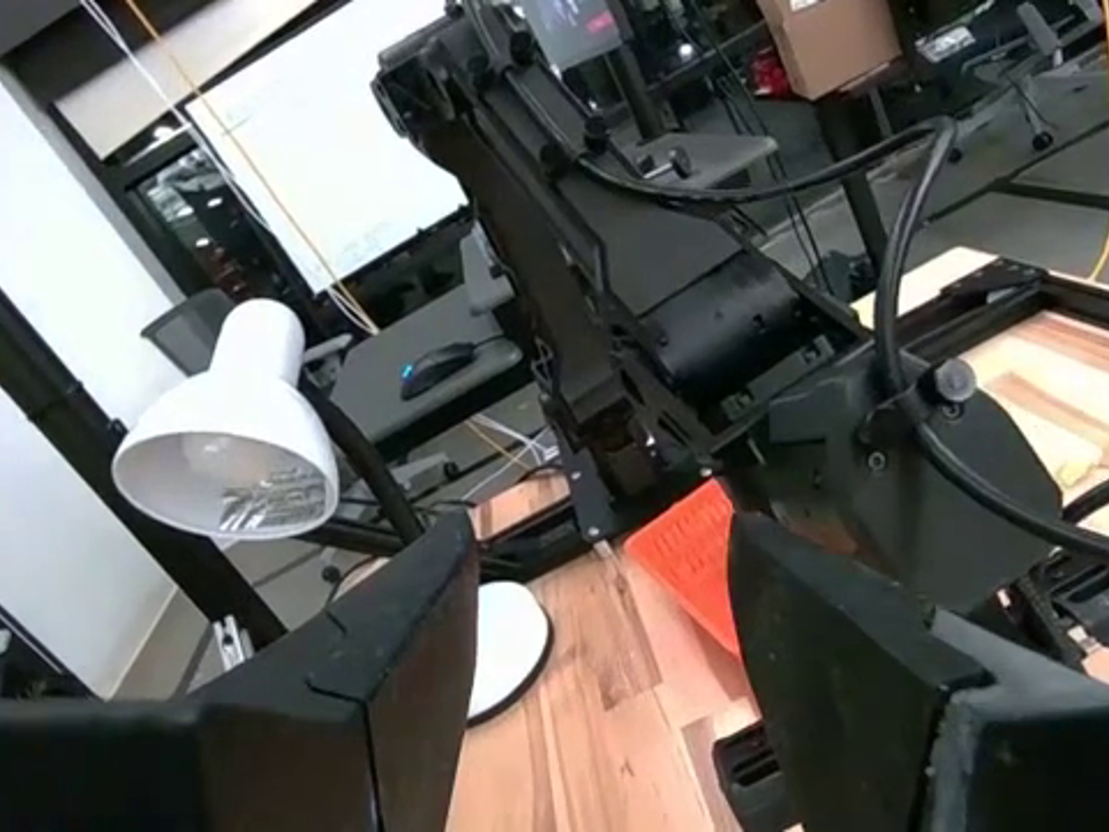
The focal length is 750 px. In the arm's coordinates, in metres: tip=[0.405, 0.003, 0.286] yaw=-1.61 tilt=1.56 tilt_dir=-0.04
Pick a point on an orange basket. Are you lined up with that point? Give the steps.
Orange basket: at (680, 544)
Going straight down, the gripper lands: below the picture
Error right in the picture ≈ -0.027 m
Error up in the picture ≈ 0.377 m
Picture right, in the arm's axes = (cos(yaw), sin(yaw)) = (cos(-1.61), sin(-1.61)) = (-0.039, -0.999)
Picture up, in the arm's axes = (-sin(yaw), cos(yaw)) = (0.999, -0.039)
Move = error right × picture right + error up × picture up = -0.027 × (-0.039, -0.999) + 0.377 × (0.999, -0.039) = (0.378, 0.012) m
Target = tip + move = (0.405, 0.003) + (0.378, 0.012) = (0.783, 0.015) m
Distance to move = √(0.378² + 0.012²) = 0.378 m
Lined up (within 0.02 m)? 0.378 ≥ 0.02, so no
